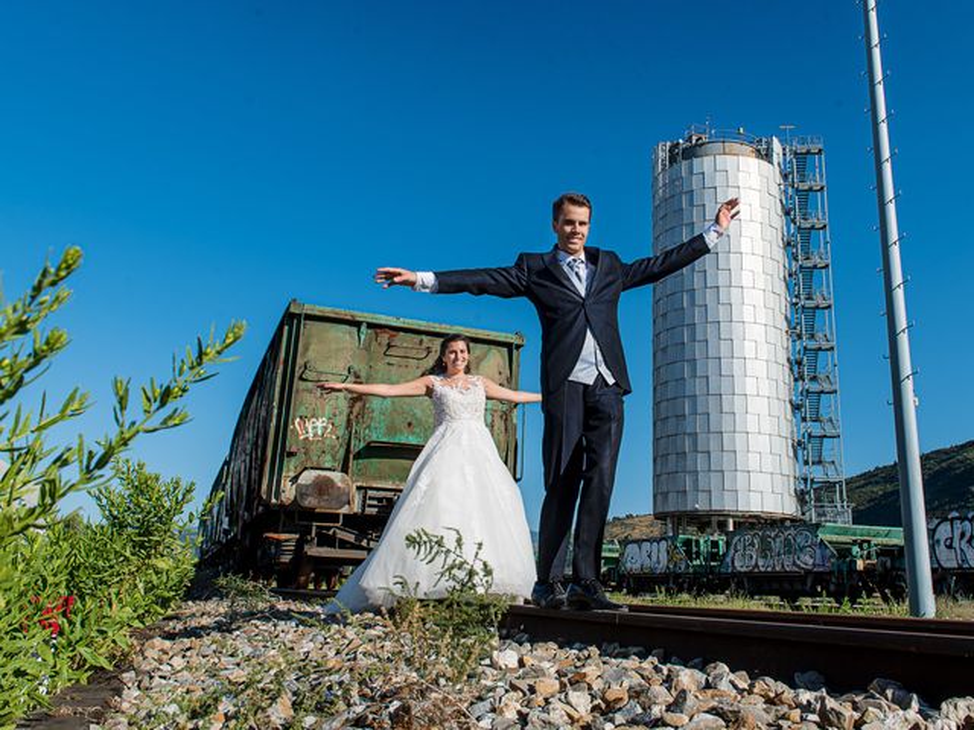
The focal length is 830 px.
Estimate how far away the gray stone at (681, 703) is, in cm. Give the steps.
Edges: (670, 703), (697, 711)
Physical size ~ 8.3 cm
Size in the image = sqrt((697 - 670)**2 + (711 - 703)**2) = 28 px
Depth = focal length * physical size / size in the image = 830 * 8.3 / 28 = 246.0 cm
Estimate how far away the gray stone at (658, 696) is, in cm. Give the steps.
Edges: (640, 697), (672, 697)
Physical size ~ 10.2 cm
Size in the image = 672 - 640 = 32 px
Depth = focal length * physical size / size in the image = 830 * 10.2 / 32 = 264.6 cm
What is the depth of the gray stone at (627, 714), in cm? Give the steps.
Edges: (615, 724), (639, 705)
Physical size ~ 9.1 cm
Size in the image = sqrt((639 - 615)**2 + (724 - 705)**2) = 31 px
Depth = focal length * physical size / size in the image = 830 * 9.1 / 31 = 243.6 cm
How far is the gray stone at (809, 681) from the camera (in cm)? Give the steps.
Edges: (793, 681), (825, 681)
Physical size ~ 10.8 cm
Size in the image = 825 - 793 = 32 px
Depth = focal length * physical size / size in the image = 830 * 10.8 / 32 = 280.1 cm
